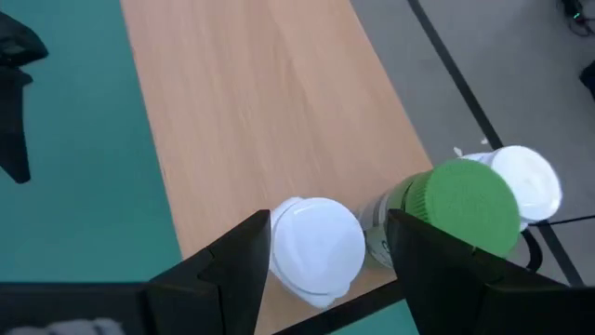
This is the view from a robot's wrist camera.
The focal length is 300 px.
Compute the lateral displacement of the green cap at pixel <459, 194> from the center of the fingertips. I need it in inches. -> For the green cap at pixel <459, 194>: 2.3 inches to the right.
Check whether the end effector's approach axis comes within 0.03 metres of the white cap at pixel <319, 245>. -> yes
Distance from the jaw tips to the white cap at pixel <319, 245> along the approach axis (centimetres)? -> Something like 1.1 centimetres.
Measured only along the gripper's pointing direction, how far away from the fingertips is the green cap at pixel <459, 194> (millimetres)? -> About 19 millimetres.
